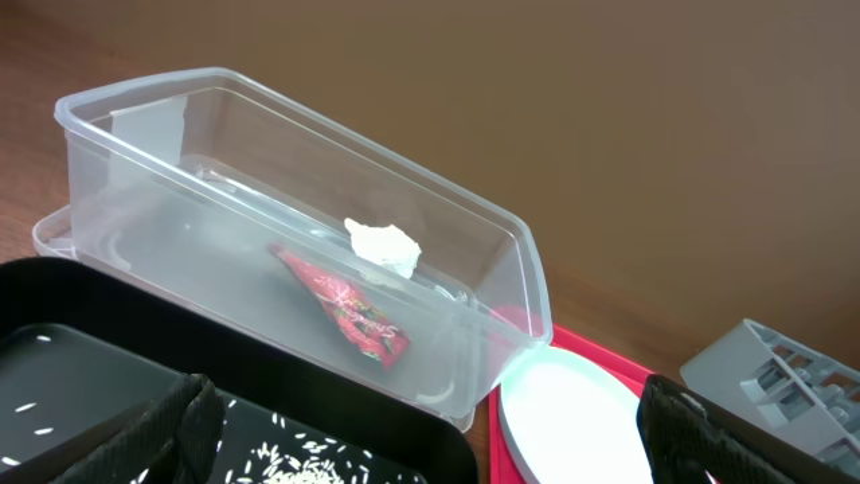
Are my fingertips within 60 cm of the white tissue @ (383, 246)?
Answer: Yep
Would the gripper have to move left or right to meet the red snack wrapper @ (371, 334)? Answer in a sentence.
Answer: With respect to the fingers, the red snack wrapper @ (371, 334) is located on the left.
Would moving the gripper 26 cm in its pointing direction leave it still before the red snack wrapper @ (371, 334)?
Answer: Nope
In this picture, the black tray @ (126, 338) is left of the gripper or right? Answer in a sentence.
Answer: In this image, the black tray @ (126, 338) sits on the gripper's left.
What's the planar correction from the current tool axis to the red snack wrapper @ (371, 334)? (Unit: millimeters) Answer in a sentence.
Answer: In the gripper's frame, pointing the fingers straight at the red snack wrapper @ (371, 334) calls for a shift of 38 mm left and 105 mm down.
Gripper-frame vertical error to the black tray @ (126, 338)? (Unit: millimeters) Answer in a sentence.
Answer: The up/down offset of the black tray @ (126, 338) from the tool axis, in gripper coordinates, is 83 mm down.
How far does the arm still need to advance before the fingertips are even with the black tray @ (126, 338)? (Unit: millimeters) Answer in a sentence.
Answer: For the fingertips to be even with the black tray @ (126, 338), the arm must advance 124 mm.
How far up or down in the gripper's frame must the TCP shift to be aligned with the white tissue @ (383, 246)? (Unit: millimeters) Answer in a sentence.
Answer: The gripper's vertical error to the white tissue @ (383, 246), expressed in its own frame, is 97 mm down.
